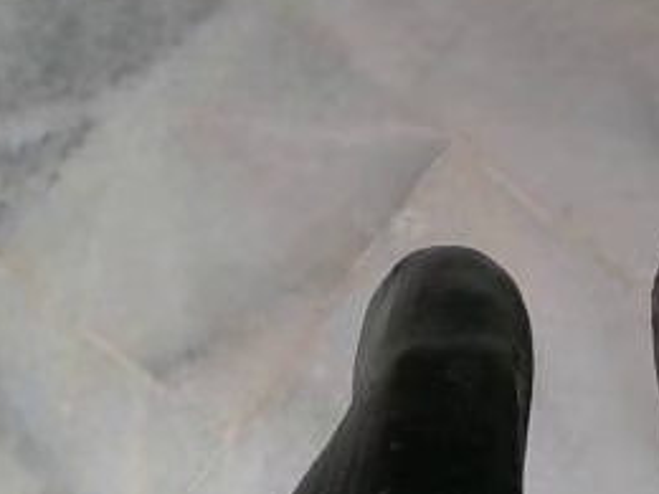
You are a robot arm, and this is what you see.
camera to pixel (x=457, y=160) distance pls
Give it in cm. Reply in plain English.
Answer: From the lens, pixel (x=457, y=160) is about 66.8 cm away.
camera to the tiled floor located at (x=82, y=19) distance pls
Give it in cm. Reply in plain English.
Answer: From the lens, the tiled floor located at (x=82, y=19) is about 75.0 cm away.
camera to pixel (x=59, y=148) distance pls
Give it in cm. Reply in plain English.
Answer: From the lens, pixel (x=59, y=148) is about 75.2 cm away.
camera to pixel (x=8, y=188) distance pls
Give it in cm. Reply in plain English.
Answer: From the lens, pixel (x=8, y=188) is about 76.2 cm away.
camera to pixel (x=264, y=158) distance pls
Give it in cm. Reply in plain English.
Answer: From the lens, pixel (x=264, y=158) is about 70.7 cm away.
